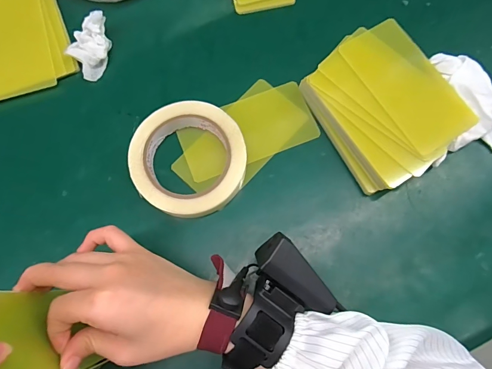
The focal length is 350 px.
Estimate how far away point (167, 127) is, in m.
0.326
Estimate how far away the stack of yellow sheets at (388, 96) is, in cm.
34.7
